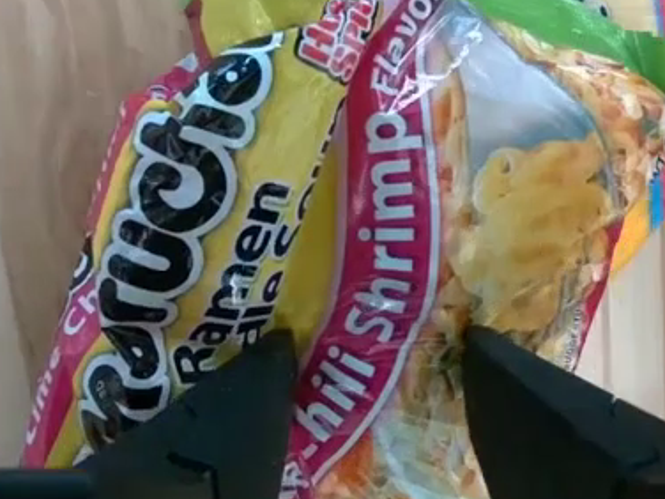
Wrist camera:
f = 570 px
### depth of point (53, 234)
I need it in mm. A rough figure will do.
94

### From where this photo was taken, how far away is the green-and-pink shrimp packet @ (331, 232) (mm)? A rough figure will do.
108

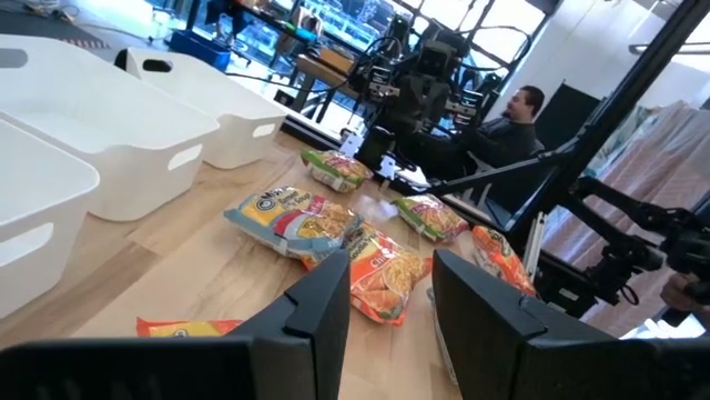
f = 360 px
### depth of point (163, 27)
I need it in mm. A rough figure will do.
3708

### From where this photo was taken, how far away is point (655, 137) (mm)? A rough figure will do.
1310

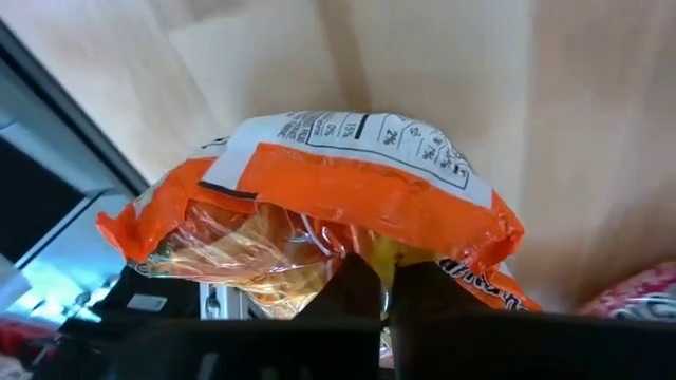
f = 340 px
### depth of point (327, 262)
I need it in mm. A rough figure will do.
93

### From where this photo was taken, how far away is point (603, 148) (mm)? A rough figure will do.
82

